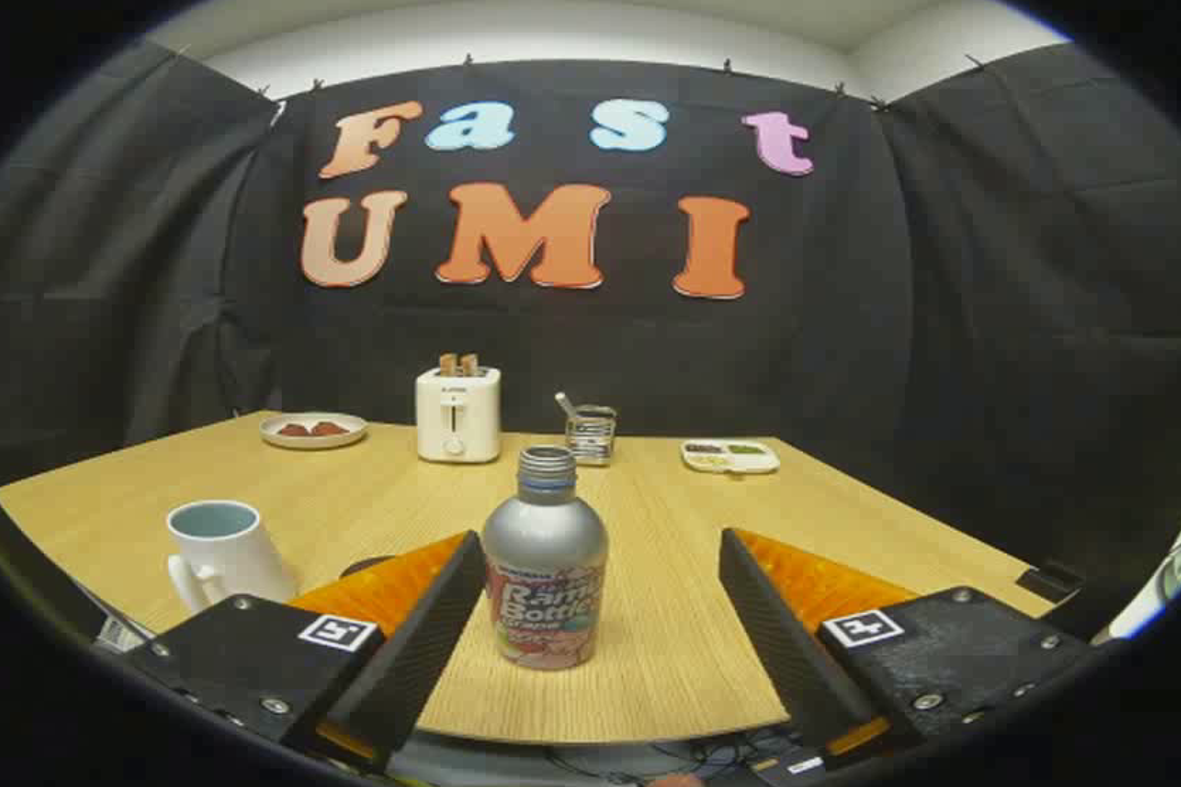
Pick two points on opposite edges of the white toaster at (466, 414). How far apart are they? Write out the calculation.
Real span ≈ 12.9 cm
Edges: (417, 414), (499, 414)
Span in the image = 499 − 417 = 82 px
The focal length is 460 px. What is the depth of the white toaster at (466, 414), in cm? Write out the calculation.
Depth = focal length × real span ÷ span in the image = 460 × 12.9 ÷ 82 = 72.4 cm
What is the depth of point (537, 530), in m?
0.21
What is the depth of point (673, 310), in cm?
91.3
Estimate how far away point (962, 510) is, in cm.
67.9
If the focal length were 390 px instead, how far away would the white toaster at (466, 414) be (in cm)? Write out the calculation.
Depth = focal length × real span ÷ span in the image = 390 × 12.9 ÷ 82 = 61.4 cm
